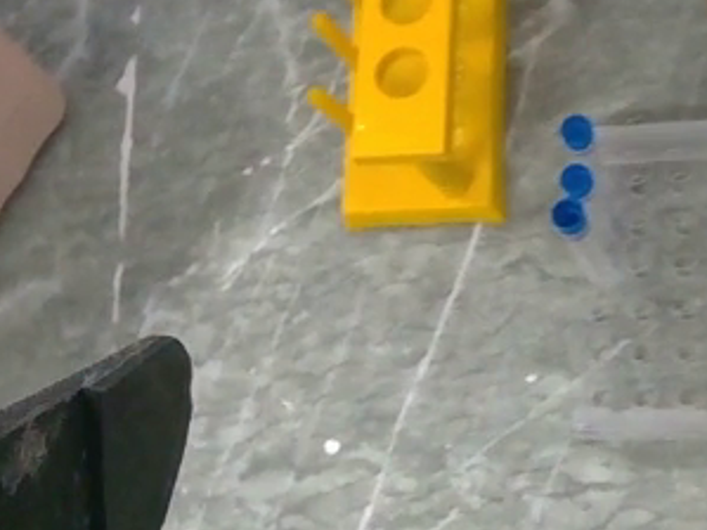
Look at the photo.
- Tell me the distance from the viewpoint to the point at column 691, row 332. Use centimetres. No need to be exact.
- ~43cm
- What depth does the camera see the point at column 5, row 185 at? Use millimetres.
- ~567mm
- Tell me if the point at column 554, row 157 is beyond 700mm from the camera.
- No
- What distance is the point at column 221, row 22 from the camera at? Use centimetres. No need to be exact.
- ~56cm
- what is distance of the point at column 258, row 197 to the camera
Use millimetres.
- ~527mm
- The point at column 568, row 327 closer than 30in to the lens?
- Yes
